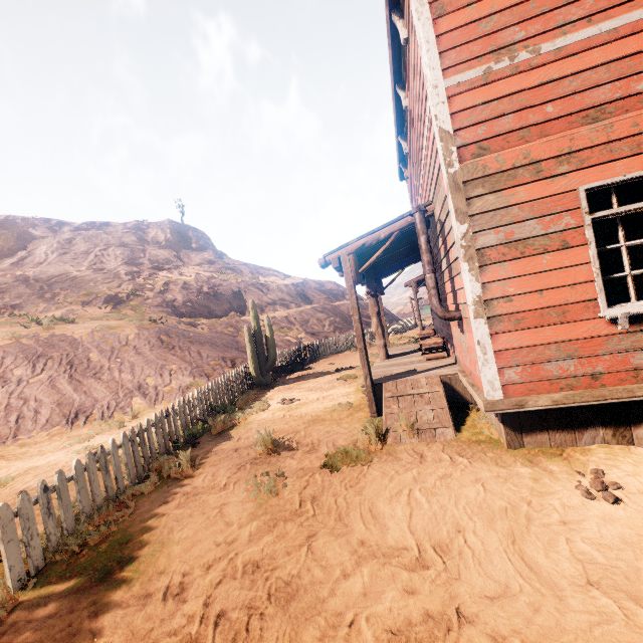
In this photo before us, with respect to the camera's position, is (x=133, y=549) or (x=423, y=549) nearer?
(x=423, y=549)

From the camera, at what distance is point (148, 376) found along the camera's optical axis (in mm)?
12430

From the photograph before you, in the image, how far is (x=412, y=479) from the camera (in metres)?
3.83

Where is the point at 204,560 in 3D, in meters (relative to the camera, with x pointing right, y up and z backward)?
(-1.21, -2.46, -3.32)

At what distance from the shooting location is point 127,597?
119 inches

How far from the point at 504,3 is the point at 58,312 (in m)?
25.0

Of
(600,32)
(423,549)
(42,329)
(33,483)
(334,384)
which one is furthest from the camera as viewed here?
(42,329)

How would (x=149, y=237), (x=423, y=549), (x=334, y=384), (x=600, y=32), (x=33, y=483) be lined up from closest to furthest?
(x=423, y=549) → (x=600, y=32) → (x=33, y=483) → (x=334, y=384) → (x=149, y=237)

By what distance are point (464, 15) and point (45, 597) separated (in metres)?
7.74

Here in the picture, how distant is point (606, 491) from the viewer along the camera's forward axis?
3150mm

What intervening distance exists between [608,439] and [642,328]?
1364mm

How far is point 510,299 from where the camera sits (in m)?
3.94

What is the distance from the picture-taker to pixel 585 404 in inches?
145

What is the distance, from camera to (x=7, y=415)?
9844 mm

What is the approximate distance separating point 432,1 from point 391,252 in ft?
15.4

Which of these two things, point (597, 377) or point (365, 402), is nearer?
point (597, 377)

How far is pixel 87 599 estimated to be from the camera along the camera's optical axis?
299 cm

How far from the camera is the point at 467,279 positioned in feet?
13.2

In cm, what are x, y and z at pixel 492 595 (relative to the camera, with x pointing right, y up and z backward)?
(133, -213, -250)

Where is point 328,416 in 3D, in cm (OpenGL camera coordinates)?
(14, -208, -703)

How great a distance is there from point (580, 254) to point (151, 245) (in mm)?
45277

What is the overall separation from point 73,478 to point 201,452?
7.76 ft
